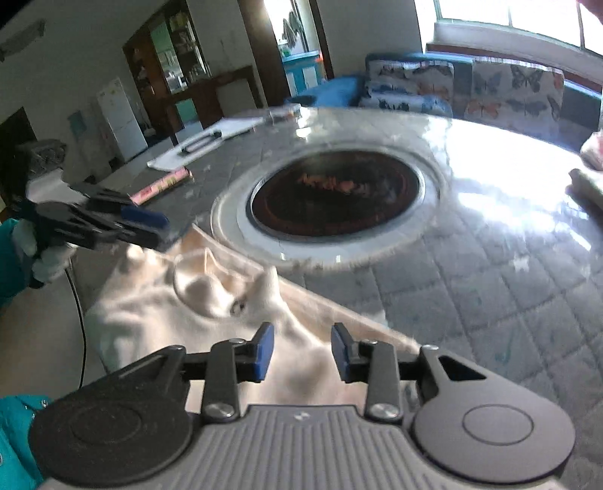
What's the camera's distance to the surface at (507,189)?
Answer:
About 28 centimeters.
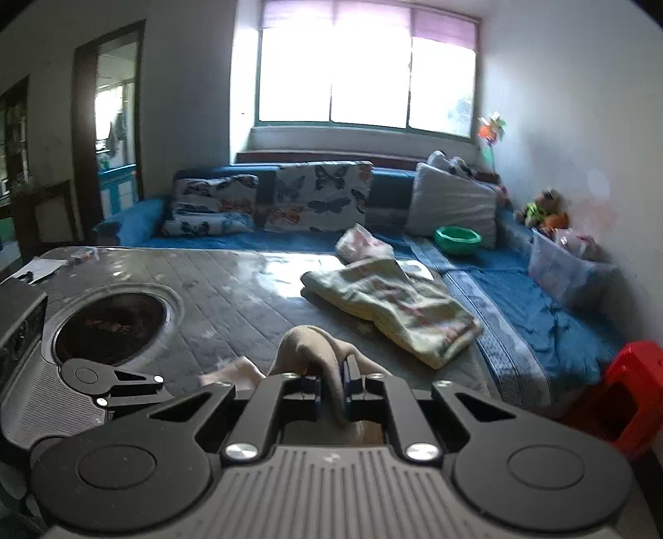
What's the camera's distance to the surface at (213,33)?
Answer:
About 152 centimeters.
